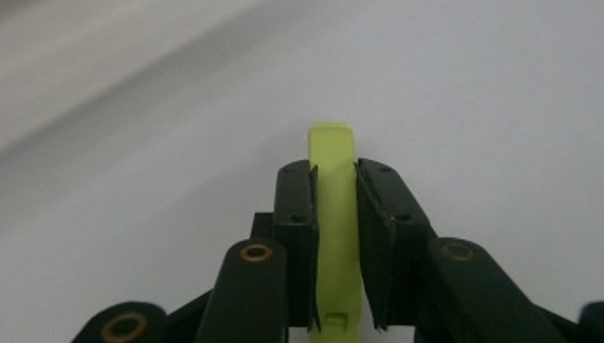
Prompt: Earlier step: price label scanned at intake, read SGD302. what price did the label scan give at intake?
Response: SGD302

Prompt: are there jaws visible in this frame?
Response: Yes, two dark ones.

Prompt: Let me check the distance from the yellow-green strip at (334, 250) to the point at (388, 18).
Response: Approximately 11.3 cm.

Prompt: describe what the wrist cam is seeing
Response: A black two-jaw gripper is holding a long yellow-green object upright in the frame, over a plain pale surface.

